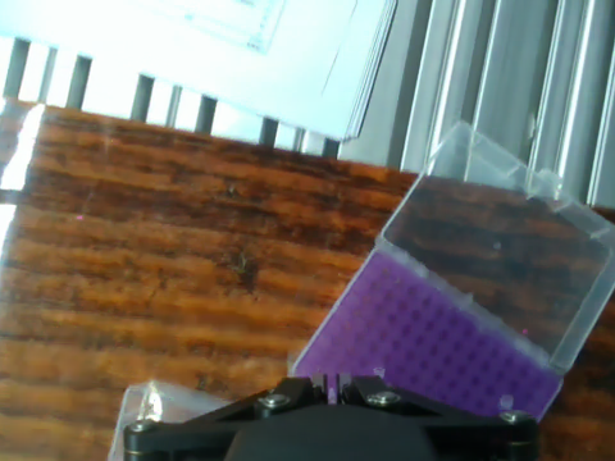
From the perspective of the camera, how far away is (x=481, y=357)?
11.97 inches

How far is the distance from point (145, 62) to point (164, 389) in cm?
19.7

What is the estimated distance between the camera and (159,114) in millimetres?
356

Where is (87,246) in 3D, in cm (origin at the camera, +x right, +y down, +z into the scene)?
(-13.0, 0.9, 35.5)

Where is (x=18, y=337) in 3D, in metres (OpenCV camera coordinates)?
(-0.170, 0.063, 0.354)

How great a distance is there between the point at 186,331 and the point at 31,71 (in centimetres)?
18.3

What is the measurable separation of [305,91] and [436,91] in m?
0.080

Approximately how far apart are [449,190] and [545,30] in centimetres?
11.7

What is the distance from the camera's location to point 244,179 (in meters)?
0.352

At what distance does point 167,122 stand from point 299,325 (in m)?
0.146

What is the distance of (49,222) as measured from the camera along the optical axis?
356mm

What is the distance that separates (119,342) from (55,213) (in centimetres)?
8.6

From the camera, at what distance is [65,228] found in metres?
0.356

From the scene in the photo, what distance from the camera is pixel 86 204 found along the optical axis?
0.356 meters

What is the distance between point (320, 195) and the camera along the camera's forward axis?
13.80 inches

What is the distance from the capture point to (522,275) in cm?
34.2

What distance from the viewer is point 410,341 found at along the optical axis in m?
0.303

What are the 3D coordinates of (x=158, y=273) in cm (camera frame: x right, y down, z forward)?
(-8.9, 2.6, 35.2)
